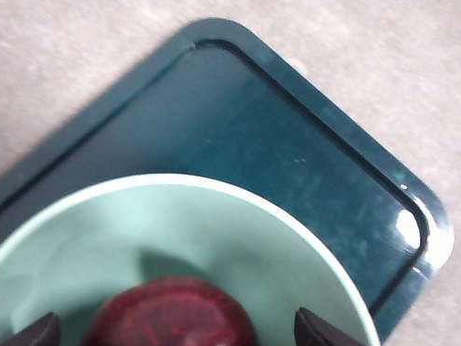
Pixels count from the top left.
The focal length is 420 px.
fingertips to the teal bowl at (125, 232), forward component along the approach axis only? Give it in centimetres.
Approximately 3.6 centimetres.
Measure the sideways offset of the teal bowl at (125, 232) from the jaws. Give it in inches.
Left 0.8 inches.
